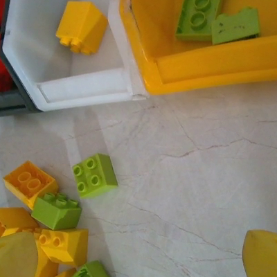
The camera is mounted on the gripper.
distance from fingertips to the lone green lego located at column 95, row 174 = 0.15 metres
